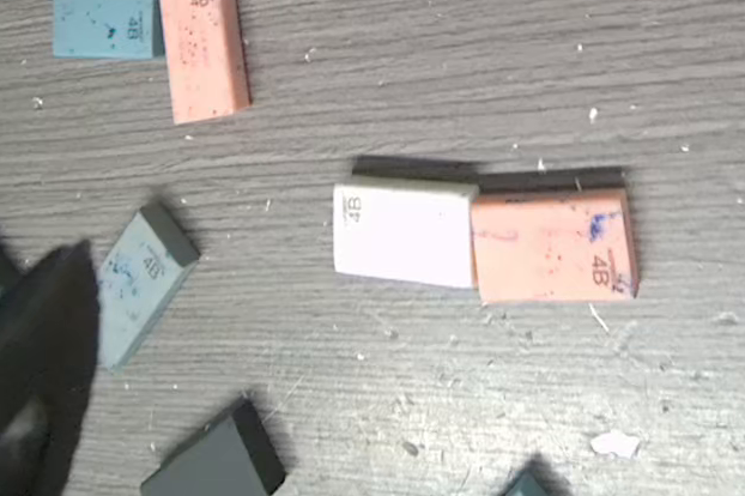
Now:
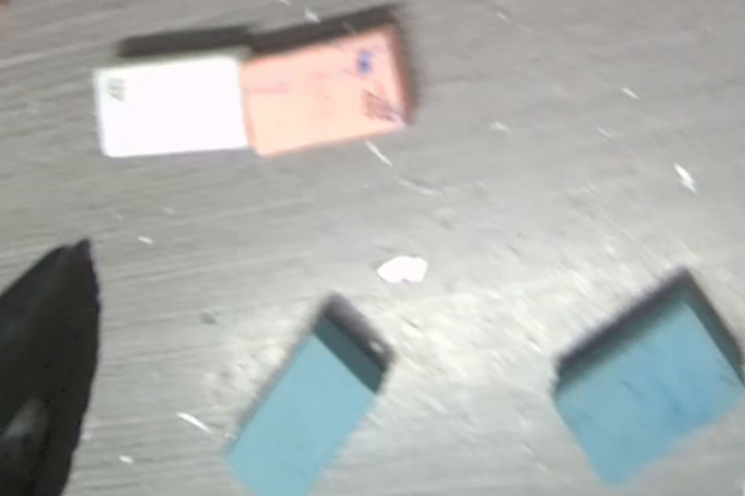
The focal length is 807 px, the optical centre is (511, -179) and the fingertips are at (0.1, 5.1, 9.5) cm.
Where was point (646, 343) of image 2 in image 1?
out of view
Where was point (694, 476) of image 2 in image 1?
out of view
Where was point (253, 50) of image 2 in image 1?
[482, 192]
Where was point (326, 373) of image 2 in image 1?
out of view
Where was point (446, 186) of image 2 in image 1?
[667, 367]
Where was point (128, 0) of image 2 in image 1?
[366, 119]
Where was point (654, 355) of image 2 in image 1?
out of view
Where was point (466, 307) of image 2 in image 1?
out of view
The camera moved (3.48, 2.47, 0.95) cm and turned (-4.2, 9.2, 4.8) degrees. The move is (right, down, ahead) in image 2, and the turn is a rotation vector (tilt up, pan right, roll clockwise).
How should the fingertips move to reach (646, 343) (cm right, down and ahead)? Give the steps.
In image 1: out of view, so can't triangulate
Estimated depth ≈ 20.3 cm
Right of the camera ≈ 3.4 cm
Down from the camera ≈ 12.3 cm
Offset = (right, down, depth) − fingertips = (3.4, 12.3, 20.3) − (0.1, 5.1, 9.5) = (3.3, 7.2, 10.8) cm
If I closed now, would that point be between the fingertips? no
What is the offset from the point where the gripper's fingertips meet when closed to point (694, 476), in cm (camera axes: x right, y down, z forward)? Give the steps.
In image 1: out of view, so can't triangulate
Estimated depth ≈ 20.7 cm
Right of the camera ≈ 4.7 cm
Down from the camera ≈ 15.7 cm
Offset = (right, down, depth) − fingertips = (4.7, 15.7, 20.7) − (0.1, 5.1, 9.5) = (4.6, 10.6, 11.2) cm
If I closed now, would that point be between the fingertips? no
